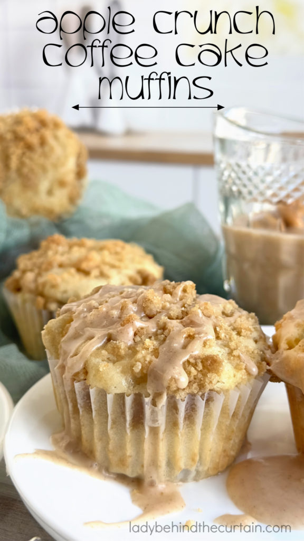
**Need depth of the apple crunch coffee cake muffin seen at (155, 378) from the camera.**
27.5 centimetres

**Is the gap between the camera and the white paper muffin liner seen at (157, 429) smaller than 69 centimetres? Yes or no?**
Yes

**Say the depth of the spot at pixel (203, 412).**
28.9 centimetres

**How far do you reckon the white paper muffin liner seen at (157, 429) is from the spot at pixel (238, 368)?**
3.4 centimetres

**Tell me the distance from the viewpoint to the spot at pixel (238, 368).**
28.4 centimetres

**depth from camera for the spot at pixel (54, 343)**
30.2 centimetres

